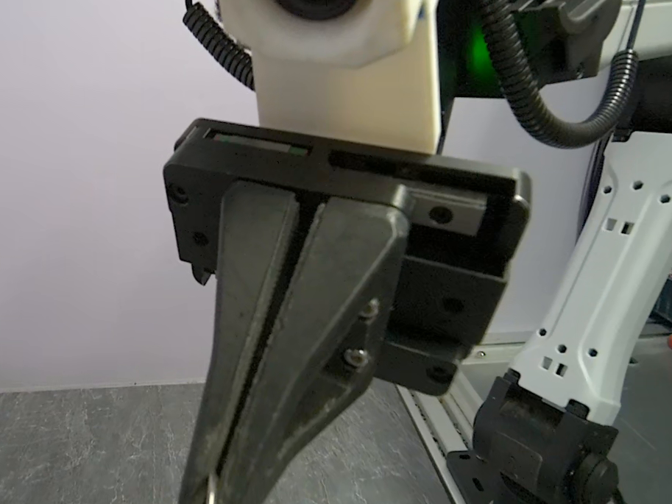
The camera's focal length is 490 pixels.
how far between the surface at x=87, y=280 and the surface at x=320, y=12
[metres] 0.652 metres
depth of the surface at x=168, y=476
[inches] 20.3 inches
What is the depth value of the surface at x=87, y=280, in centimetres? 63.9 centimetres
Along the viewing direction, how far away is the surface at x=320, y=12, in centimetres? 9.1 centimetres
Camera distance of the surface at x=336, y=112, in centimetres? 14.3 centimetres
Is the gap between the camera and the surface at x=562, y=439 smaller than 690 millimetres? Yes
